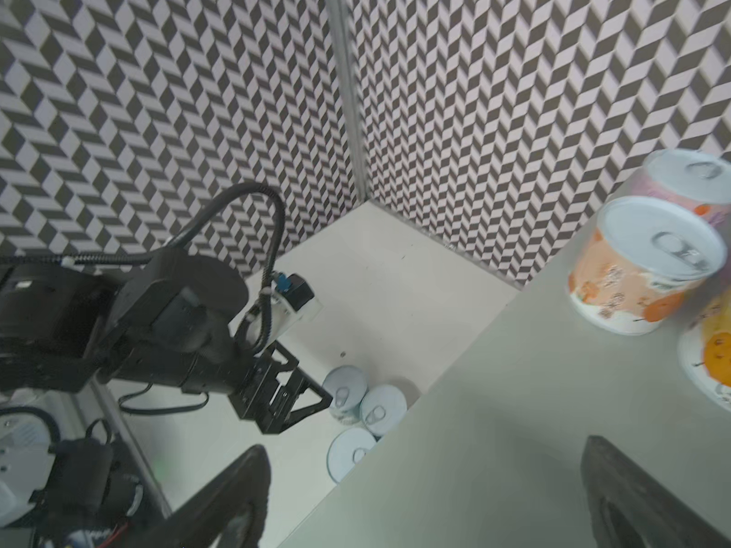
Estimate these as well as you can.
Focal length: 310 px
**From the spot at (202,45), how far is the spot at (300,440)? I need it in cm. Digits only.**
66.0

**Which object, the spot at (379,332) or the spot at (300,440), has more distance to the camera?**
spot at (379,332)

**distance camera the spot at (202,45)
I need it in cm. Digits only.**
61.0

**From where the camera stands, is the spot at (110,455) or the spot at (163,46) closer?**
spot at (110,455)

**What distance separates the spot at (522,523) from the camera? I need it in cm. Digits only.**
14.1

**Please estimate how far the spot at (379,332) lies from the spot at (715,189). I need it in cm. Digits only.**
53.1

